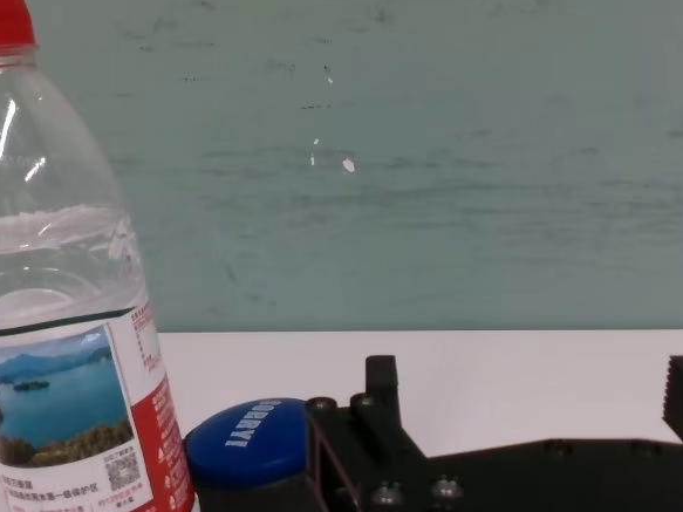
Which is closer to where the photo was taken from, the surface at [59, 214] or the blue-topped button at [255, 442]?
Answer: the surface at [59, 214]
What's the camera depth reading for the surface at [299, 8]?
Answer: 47.1 centimetres
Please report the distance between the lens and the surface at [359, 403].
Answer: 14.4 centimetres
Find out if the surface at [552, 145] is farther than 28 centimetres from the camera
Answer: yes
